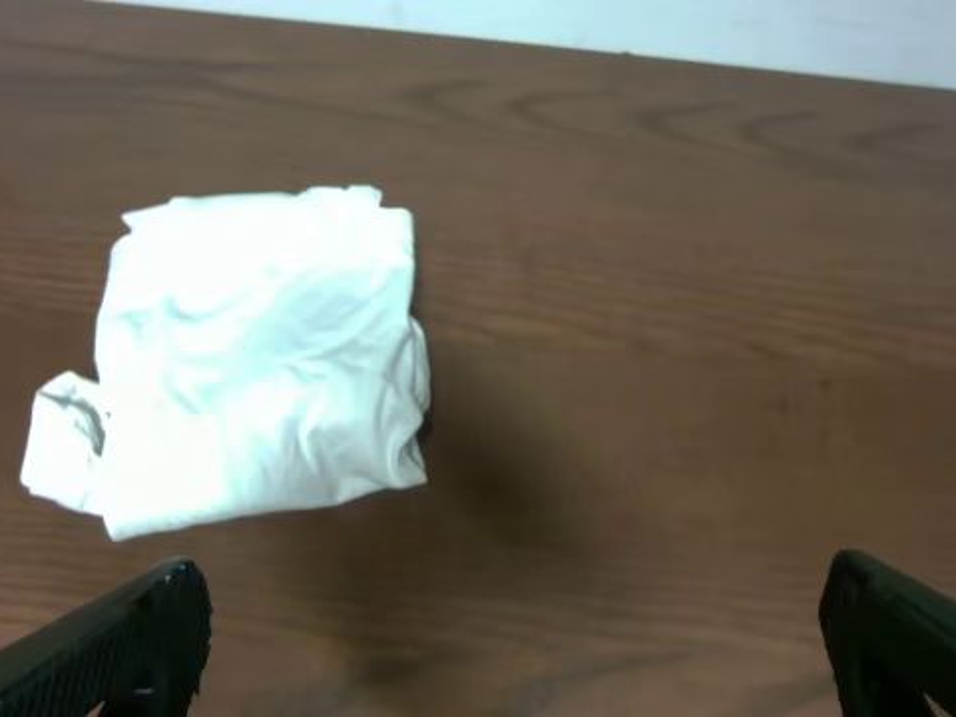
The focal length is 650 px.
the white cloth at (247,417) side-to-side offset from the fingertips - Left 0.119 metres.
the white cloth approach-axis distance ahead of gripper - 0.188 metres.
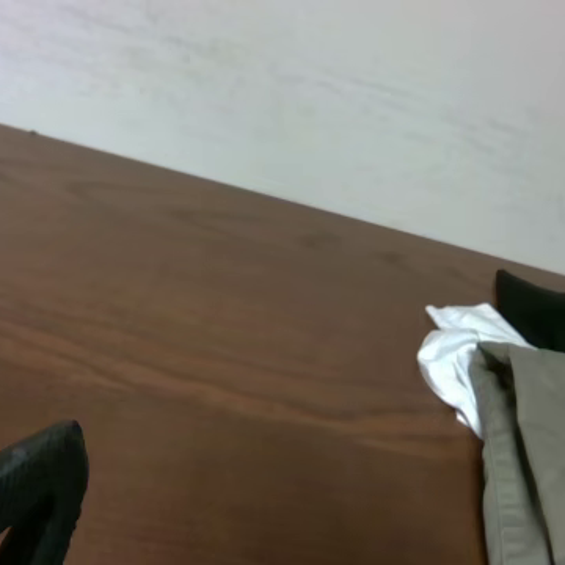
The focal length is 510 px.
the white cloth at (471,324) side-to-side offset from the fingertips - Right 0.122 metres.
the white cloth at (471,324) approach-axis distance ahead of gripper - 0.337 metres.
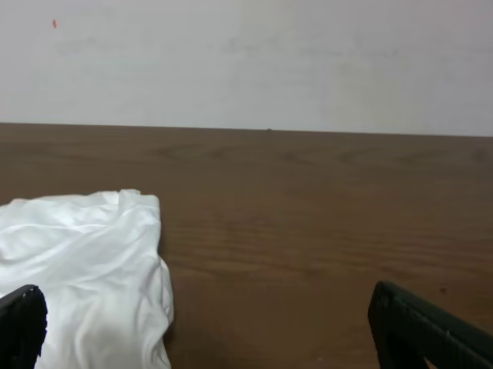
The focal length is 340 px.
the white cloth at (70,244) side-to-side offset from the fingertips - Left 0.107 metres.
the white cloth at (70,244) approach-axis distance ahead of gripper - 0.158 metres.
